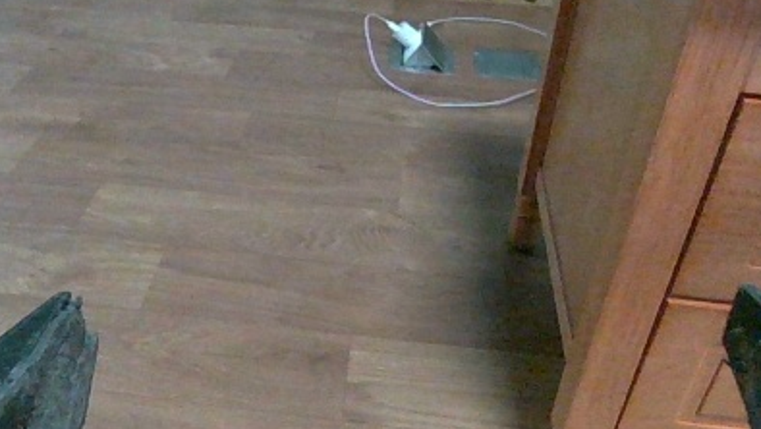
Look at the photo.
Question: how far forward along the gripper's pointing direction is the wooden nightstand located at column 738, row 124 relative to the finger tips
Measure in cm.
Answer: 31.1cm more.

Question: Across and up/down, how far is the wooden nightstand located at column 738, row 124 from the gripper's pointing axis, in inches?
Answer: Go 8.9in right and 4.9in down.

